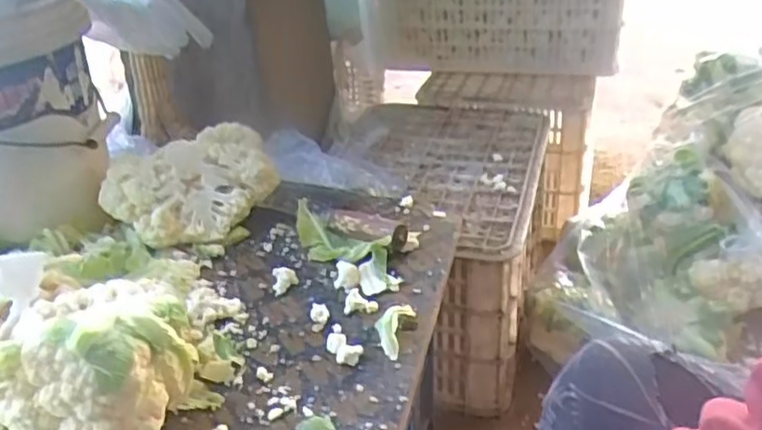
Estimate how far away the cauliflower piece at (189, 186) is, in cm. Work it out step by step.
Edges: (108, 214), (275, 165)
Physical span ≈ 18.8 cm
Span in pixels = sqrt((275 - 108)^2 + (214 - 165)^2) = 174 px
Focal length ≈ 690 px
Depth = focal length * physical span / span in pixels = 690 * 18.8 / 174 = 74.6 cm
